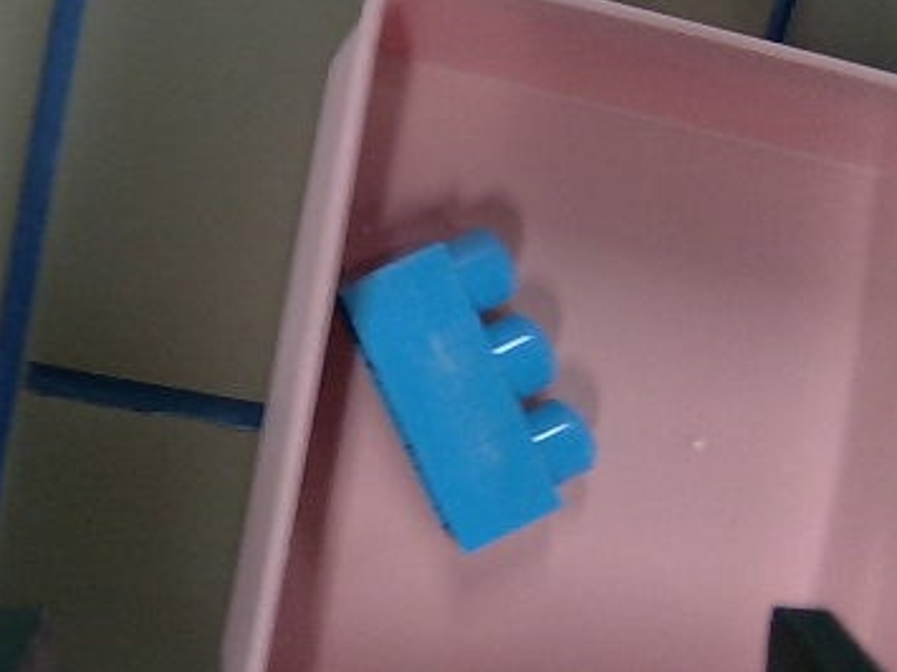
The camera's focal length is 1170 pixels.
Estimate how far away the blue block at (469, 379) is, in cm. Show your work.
True size ≈ 9.8 cm
Endpoints: (412, 252), (533, 520)
Size in the image = √((533 − 412)² + (520 − 252)²) = 294 px
Depth = focal length × true size ÷ size in the image = 1170 × 9.8 ÷ 294 = 39.0 cm
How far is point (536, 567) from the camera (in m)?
0.42
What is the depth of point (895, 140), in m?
0.38
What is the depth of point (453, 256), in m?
0.39
